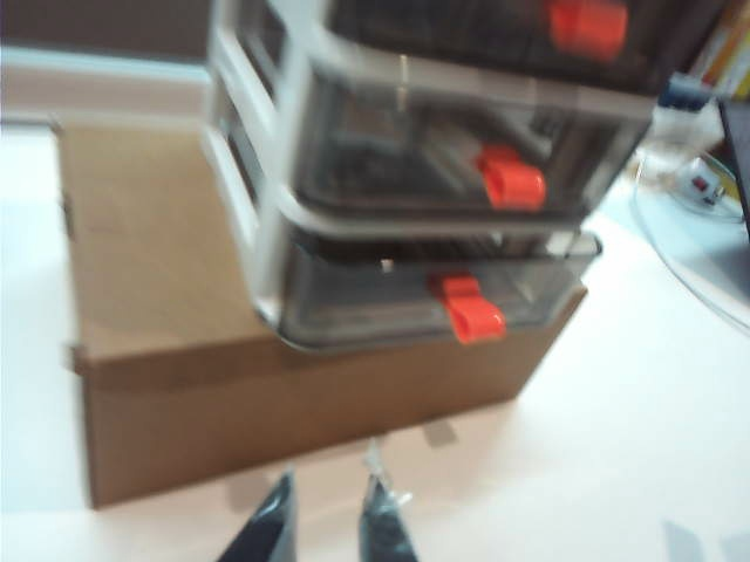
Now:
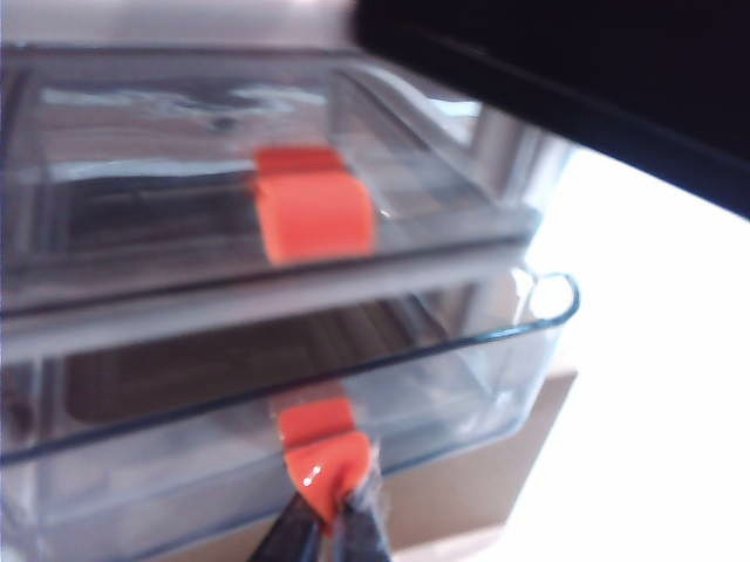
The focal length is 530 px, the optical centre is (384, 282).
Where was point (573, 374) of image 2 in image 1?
[585, 292]
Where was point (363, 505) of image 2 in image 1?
moved
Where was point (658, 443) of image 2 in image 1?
[597, 348]
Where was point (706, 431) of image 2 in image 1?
[625, 341]
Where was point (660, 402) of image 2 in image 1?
[595, 322]
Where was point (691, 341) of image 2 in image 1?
[608, 282]
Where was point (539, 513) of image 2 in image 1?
[536, 391]
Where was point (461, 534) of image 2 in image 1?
[492, 404]
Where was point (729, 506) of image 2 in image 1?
[645, 385]
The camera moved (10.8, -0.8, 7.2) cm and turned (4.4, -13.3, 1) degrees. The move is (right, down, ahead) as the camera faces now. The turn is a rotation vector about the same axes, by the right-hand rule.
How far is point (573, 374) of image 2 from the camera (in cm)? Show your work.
Match in image 1: (585, 292)
Lens distortion: small
Corrected for the turn = (585, 292) rotated by (-4.4, 13.3, -1) degrees = (744, 332)
Shift in x = 744 - 573 = 171 px
Pixels from centre = 744 - 384 = 360 px
Depth = (focal length × move right - pixels from centre × move ahead) / shift = (530 × 10.8 - 360 × 7.2) / 171 = (5724 - 2592) / 171 = 3132 / 171 = 18.3 cm
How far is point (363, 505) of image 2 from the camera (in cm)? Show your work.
Match in image 1: it moved, so can't triangulate
Estimated depth ≈ 8.6 cm
